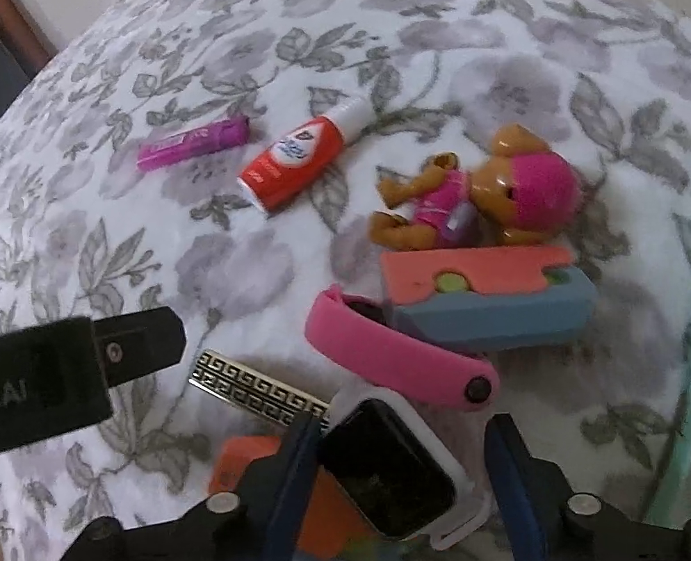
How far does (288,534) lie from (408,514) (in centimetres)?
3.8

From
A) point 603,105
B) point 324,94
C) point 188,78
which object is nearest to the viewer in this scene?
point 603,105

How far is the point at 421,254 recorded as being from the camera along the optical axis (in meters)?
0.140

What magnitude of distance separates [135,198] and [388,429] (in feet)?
0.738

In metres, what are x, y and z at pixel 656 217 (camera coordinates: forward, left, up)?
(0.151, -0.135, 0.030)

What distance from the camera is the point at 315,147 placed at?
19.8 cm

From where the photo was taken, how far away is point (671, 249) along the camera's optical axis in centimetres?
14.3

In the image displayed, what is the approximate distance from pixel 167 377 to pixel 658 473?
208 millimetres

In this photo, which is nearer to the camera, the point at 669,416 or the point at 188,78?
the point at 669,416

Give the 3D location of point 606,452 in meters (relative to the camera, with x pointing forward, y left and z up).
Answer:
(0.121, -0.090, -0.060)

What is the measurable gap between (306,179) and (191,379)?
10.5cm

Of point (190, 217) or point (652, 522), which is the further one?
point (190, 217)

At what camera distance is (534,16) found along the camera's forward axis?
0.764 ft

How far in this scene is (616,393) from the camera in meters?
0.128

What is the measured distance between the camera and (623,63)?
7.68 inches

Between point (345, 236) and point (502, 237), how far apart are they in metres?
0.068

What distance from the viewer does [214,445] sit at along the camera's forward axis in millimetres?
163

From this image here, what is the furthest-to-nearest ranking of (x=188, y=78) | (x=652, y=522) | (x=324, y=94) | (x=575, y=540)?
1. (x=188, y=78)
2. (x=324, y=94)
3. (x=652, y=522)
4. (x=575, y=540)

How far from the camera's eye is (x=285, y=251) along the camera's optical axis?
0.194 m

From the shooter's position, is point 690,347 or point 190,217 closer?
point 690,347

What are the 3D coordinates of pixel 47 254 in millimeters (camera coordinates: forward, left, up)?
(258, 220, 23)

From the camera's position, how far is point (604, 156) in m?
0.171

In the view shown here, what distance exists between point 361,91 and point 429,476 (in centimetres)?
20.8
